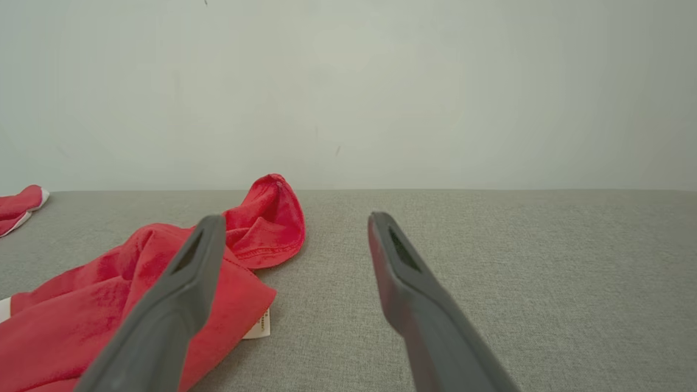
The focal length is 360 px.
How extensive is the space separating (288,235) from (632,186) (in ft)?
1.729

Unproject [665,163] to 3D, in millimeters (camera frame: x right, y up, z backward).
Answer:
(444, 45, -544)

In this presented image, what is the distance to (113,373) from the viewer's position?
2.28 inches

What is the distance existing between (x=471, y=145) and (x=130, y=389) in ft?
1.881

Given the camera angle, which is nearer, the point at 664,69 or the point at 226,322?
the point at 226,322

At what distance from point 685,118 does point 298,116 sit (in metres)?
0.537

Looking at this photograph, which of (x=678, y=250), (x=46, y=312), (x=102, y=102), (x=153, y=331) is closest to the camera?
(x=153, y=331)

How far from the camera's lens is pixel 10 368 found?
0.181 m

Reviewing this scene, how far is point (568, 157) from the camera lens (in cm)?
56.1

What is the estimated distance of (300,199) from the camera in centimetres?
44.2

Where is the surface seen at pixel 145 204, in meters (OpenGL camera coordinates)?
(-0.264, -0.010, -0.447)

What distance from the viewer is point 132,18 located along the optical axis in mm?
570

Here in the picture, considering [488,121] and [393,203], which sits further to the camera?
[488,121]

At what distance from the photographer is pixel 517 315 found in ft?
0.816

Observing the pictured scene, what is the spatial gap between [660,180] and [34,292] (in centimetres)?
76.4

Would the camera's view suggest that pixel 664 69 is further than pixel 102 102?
No

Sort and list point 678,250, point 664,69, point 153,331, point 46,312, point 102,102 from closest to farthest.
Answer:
point 153,331, point 46,312, point 678,250, point 664,69, point 102,102

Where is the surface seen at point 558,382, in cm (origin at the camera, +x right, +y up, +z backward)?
(11.7, -10.4, -20.6)

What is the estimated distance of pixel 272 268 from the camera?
0.999 feet

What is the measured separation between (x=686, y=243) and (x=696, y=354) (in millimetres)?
144

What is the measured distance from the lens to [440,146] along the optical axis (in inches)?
22.90

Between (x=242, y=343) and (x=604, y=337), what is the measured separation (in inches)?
9.06

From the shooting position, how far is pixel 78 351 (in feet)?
0.639
